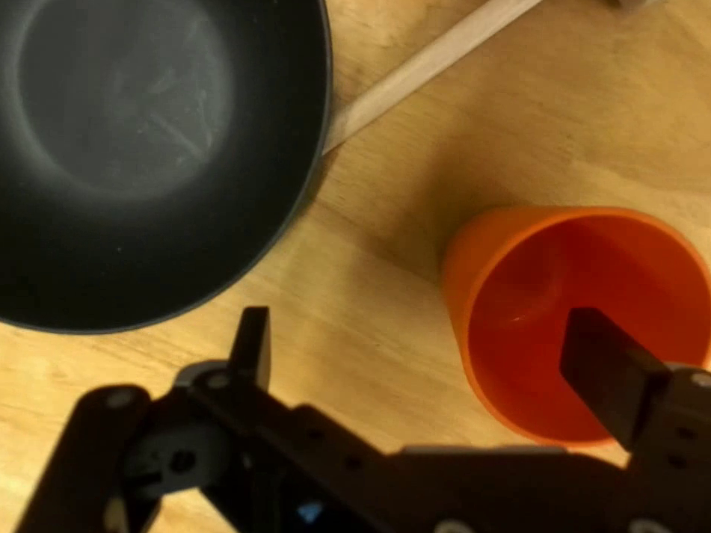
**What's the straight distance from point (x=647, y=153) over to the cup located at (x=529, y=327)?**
Approx. 9.2 cm

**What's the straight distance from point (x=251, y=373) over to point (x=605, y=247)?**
Approx. 16.3 cm

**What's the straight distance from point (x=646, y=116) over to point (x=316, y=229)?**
Approx. 15.1 cm

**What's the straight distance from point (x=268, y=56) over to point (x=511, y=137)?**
Approx. 11.1 cm

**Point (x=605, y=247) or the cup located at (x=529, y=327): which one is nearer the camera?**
Point (x=605, y=247)

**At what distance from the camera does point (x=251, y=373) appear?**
Approx. 12.1 cm

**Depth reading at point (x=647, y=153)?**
Approx. 25.1 cm

